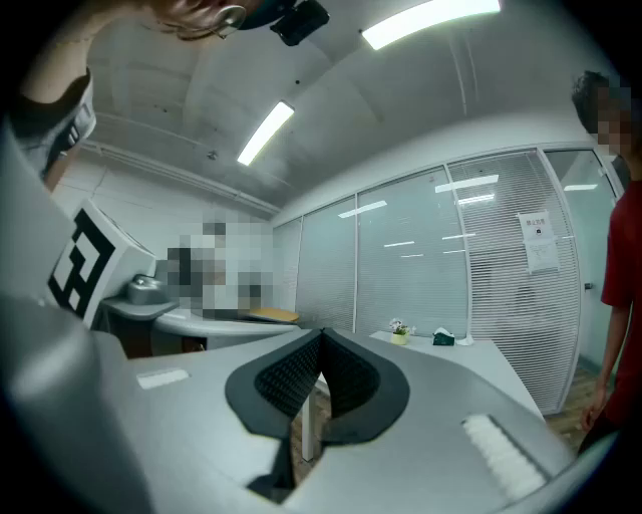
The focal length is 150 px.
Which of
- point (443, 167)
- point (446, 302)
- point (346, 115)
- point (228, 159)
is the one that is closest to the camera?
point (446, 302)

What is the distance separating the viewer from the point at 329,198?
80.96 inches

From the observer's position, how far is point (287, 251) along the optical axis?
8.483 ft

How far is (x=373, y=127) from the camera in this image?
5.505 ft

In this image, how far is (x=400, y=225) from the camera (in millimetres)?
1343

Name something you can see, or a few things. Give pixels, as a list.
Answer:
- table [483,362]

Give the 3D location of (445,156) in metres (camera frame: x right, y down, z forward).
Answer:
(1.170, -0.938, 1.064)

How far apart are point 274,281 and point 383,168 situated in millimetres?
2510

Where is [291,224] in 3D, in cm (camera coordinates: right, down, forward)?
(-57.7, -52.9, 264.3)

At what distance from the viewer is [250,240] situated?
9.377ft

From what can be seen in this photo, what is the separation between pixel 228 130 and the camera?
1.683 meters

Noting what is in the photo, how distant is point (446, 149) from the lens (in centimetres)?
105.4

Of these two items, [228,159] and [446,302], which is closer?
[446,302]

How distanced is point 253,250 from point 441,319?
121.19 inches

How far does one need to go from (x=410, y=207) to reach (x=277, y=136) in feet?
7.535

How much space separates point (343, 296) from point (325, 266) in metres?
0.461

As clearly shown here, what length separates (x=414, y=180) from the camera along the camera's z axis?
1.286 m

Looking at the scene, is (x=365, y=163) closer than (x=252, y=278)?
Yes
